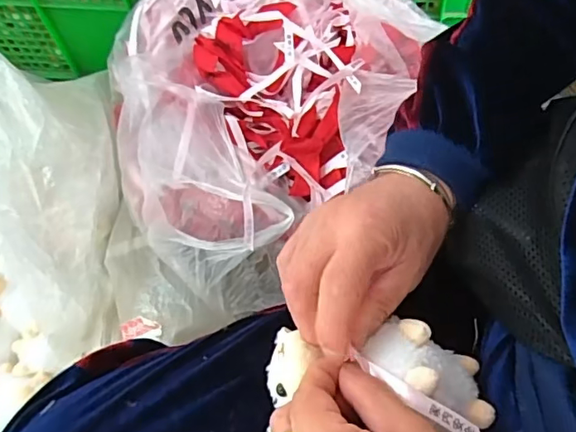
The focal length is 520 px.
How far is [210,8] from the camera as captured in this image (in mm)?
627

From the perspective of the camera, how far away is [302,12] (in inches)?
23.43

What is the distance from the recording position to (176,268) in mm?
593

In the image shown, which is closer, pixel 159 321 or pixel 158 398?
pixel 158 398

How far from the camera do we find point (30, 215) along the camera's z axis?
0.518 metres

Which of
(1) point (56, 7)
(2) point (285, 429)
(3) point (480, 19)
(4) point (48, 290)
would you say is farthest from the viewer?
(1) point (56, 7)

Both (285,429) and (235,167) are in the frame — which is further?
(235,167)

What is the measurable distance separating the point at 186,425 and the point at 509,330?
199 mm

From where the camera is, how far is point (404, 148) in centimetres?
34.7

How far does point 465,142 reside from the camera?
12.74 inches

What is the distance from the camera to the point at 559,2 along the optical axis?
0.331m

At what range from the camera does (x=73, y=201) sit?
0.550 meters

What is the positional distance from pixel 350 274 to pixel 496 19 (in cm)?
21.1

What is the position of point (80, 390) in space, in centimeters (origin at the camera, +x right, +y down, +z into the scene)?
(-12.7, 10.8, 34.0)

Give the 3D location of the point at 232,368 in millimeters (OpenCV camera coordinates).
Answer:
(-33, 94, 330)

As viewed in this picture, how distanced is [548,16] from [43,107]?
483 millimetres

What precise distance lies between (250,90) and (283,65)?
0.048 meters

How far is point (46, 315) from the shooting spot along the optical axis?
21.71 inches

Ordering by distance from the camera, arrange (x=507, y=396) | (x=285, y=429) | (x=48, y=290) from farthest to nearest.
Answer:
1. (x=48, y=290)
2. (x=507, y=396)
3. (x=285, y=429)

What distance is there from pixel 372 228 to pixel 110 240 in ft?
1.569

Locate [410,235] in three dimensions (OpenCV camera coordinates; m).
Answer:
(0.070, 0.011, 0.294)

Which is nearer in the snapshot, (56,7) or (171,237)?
(171,237)

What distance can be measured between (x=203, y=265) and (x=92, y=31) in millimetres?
458
